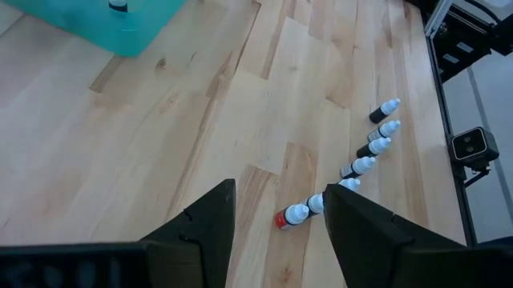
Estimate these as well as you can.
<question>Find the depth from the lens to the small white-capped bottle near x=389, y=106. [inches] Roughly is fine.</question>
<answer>about 14 inches</answer>
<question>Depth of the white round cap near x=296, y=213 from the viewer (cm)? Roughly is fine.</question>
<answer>about 24 centimeters</answer>
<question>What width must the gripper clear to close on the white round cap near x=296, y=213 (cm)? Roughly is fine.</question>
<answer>about 2 centimeters</answer>
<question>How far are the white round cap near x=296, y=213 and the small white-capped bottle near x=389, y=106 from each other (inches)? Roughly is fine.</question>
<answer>about 9 inches</answer>
